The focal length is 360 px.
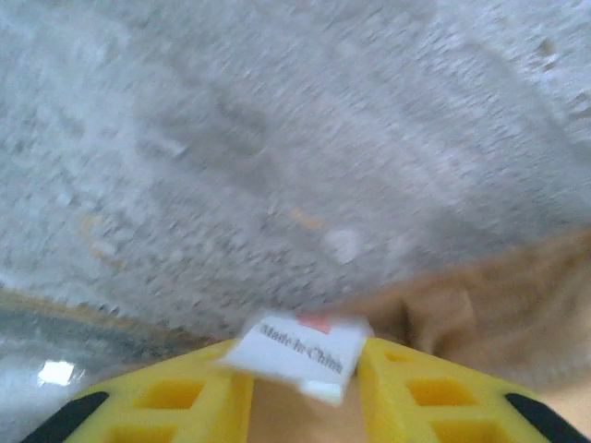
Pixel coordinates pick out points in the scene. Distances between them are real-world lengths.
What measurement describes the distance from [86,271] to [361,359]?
0.231 feet

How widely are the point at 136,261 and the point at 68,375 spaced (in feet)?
0.112

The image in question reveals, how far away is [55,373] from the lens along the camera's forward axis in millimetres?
90

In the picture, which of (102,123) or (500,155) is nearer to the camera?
(102,123)

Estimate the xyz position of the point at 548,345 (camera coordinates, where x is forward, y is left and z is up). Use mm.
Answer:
(128, -88, -44)

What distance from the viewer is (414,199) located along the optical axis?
0.348 feet

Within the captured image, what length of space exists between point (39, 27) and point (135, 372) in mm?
75

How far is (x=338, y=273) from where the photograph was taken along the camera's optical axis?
104 millimetres

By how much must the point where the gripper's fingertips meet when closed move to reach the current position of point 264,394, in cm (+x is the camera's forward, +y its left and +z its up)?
(0.8, 1.1, -1.3)

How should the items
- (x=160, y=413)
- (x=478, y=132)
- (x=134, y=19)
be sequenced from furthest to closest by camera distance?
(x=478, y=132)
(x=134, y=19)
(x=160, y=413)

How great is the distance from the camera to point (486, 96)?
0.346 ft

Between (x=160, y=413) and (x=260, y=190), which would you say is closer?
(x=160, y=413)

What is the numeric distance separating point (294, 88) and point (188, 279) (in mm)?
56

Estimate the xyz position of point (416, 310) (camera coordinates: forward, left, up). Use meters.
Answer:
(0.111, -0.036, -0.027)

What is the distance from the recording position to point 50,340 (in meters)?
0.088

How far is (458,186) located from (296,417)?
0.083 meters

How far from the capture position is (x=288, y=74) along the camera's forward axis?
0.090 m

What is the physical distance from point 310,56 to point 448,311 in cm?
8.6

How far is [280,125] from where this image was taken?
92 millimetres

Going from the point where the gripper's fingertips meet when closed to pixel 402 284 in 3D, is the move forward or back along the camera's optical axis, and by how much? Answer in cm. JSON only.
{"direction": "forward", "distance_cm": 1.8}

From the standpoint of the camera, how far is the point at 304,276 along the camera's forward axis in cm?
10.2

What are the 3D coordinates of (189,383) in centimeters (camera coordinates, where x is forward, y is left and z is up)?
(7.1, 2.2, -3.2)

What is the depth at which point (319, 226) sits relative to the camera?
0.100m

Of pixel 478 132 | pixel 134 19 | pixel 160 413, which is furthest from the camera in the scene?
pixel 478 132

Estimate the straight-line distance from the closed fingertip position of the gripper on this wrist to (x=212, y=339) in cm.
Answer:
2.6

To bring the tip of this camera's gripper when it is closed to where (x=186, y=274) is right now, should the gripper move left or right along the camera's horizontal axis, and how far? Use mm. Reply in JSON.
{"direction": "left", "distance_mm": 31}

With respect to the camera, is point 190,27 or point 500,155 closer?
point 190,27
